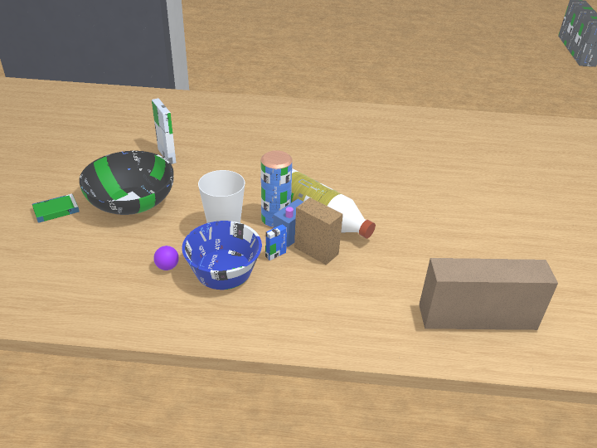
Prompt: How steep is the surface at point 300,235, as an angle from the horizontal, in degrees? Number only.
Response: 90

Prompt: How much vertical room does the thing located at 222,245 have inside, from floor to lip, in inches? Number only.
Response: 1.8

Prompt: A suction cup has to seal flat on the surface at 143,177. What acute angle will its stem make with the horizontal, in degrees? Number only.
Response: 52

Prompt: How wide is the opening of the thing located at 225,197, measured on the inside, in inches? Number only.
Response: 3.0

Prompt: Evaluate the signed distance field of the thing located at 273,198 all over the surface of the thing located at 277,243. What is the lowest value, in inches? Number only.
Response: 2.1

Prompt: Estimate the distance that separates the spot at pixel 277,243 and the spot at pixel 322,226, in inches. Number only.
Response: 3.3

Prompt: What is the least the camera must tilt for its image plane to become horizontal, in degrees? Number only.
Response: 51

